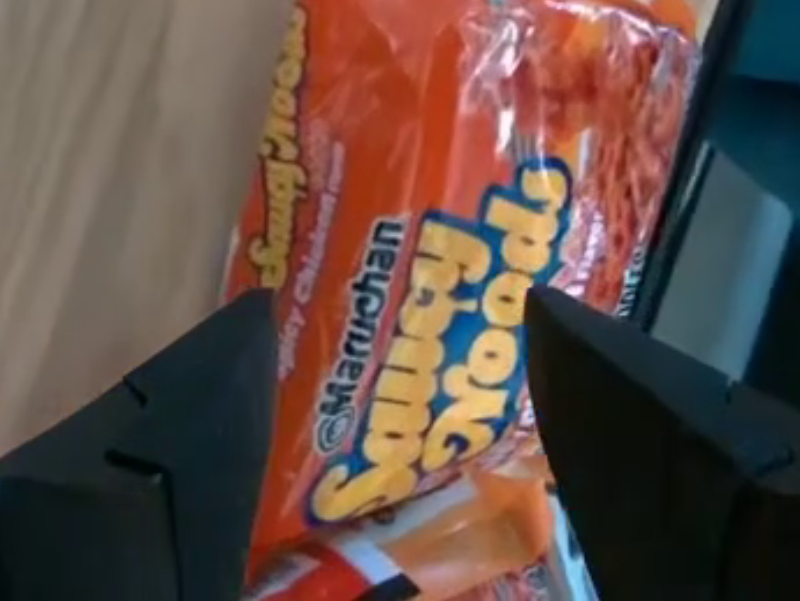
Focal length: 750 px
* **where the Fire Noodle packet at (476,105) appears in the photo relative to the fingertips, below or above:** above
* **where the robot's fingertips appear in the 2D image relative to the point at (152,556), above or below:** above
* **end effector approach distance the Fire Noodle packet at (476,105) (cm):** 4
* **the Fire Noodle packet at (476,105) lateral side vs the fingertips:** right
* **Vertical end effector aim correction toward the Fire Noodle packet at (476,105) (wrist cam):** up
